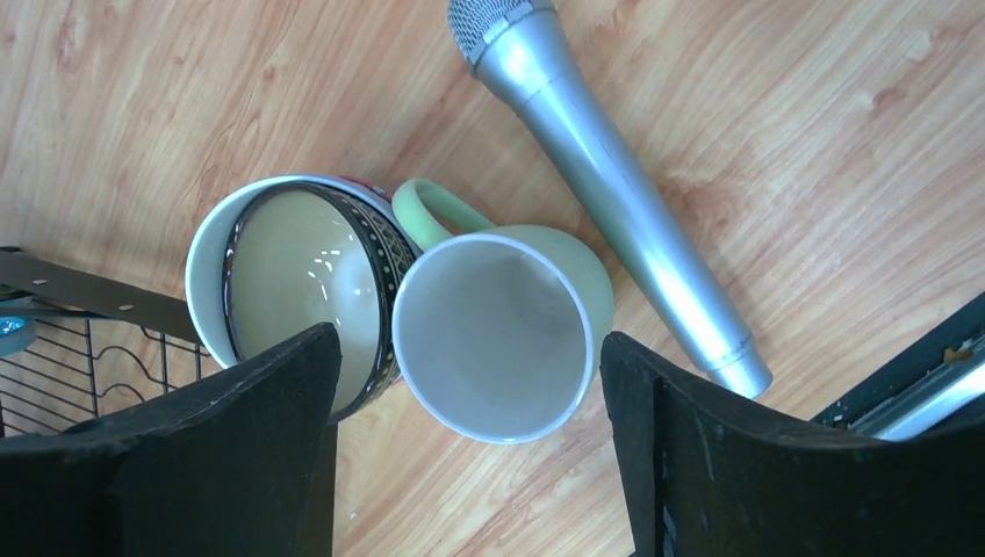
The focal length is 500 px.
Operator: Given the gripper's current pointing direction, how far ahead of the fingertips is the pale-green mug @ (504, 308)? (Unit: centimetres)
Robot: 8.1 cm
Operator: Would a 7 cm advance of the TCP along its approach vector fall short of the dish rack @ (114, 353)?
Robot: Yes
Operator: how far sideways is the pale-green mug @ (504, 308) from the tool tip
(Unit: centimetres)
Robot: Right: 1.5 cm
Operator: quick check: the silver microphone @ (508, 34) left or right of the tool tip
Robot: Right
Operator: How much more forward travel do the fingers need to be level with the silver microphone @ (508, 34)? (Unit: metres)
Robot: 0.137 m
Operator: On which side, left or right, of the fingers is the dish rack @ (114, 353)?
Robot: Left
